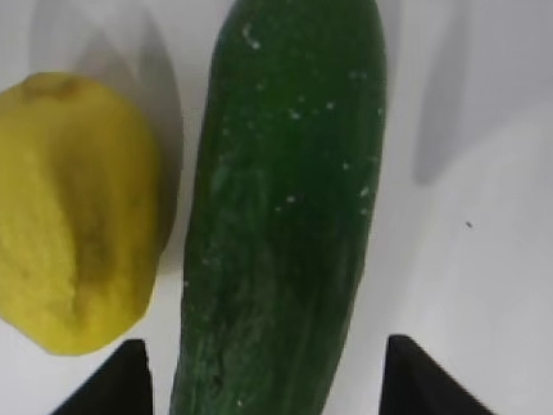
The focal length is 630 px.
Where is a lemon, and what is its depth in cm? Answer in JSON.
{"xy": [63, 156], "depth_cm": 15.7}
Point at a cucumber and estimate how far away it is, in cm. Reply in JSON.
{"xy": [288, 162], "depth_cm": 13.8}
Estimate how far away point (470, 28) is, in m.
0.155
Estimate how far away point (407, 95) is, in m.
0.163
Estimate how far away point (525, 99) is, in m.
0.157
